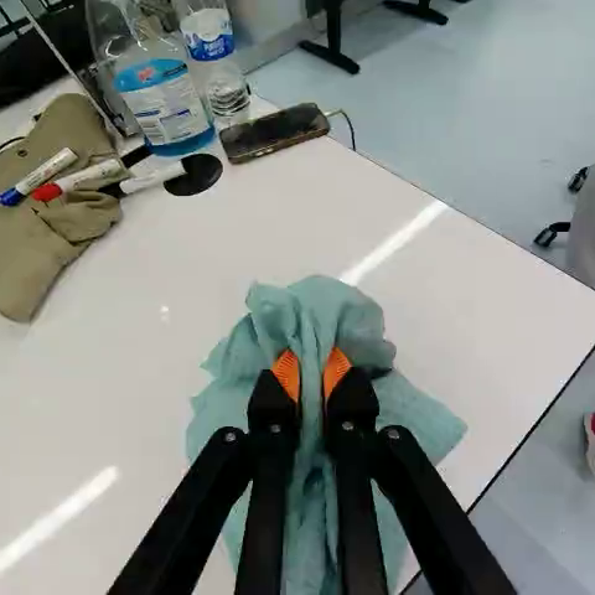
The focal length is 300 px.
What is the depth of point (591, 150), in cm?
143.1
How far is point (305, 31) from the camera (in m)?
2.130
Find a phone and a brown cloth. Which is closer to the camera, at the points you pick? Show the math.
Phone: at (260, 136), depth ~ 44.3 cm
Brown cloth: at (31, 238), depth ~ 37.5 cm
Compare the depths: 37.5 < 44.3
Answer: brown cloth
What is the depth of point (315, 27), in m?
2.152
